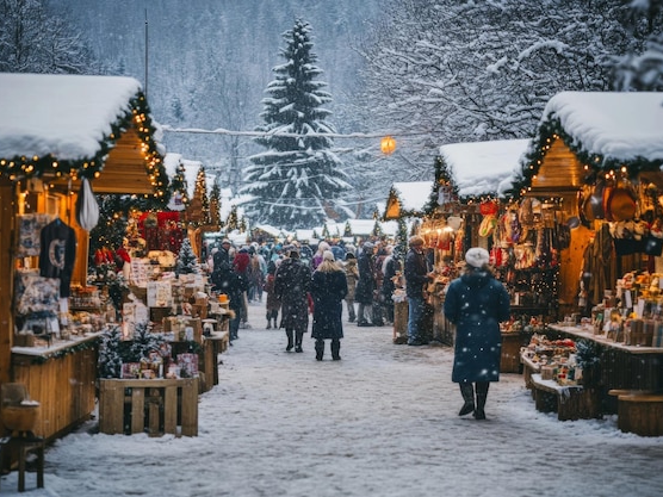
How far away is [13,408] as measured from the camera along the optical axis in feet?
27.0

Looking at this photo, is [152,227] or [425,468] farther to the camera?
[152,227]

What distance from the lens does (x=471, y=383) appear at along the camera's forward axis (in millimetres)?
12187

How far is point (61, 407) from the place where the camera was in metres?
10.3

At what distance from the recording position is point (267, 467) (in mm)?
9185

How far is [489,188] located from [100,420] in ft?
25.9

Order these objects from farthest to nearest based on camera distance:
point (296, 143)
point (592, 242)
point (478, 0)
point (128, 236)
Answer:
point (296, 143)
point (478, 0)
point (128, 236)
point (592, 242)

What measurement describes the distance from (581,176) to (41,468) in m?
9.02

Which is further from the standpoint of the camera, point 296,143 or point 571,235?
point 296,143

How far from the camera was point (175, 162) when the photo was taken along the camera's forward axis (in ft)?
58.3

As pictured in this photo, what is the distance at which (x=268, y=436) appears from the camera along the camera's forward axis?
35.3 feet

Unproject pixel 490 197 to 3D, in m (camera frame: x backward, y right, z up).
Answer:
(-16.42, 2.45, 0.79)

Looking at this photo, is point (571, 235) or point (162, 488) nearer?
point (162, 488)

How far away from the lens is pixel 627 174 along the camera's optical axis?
1058 cm

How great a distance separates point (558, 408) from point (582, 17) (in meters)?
14.6

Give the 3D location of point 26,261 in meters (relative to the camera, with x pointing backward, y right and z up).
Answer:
(-11.32, -3.24, -0.14)

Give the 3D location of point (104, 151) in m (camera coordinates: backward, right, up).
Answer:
(-9.30, -1.99, 0.84)

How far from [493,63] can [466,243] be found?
248 inches

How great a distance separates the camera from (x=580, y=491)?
8267mm

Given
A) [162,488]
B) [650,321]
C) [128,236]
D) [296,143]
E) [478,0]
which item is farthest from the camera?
[296,143]

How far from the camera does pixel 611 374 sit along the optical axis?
1205cm

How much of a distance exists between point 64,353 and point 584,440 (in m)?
5.14

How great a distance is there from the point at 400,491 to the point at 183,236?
1218 cm
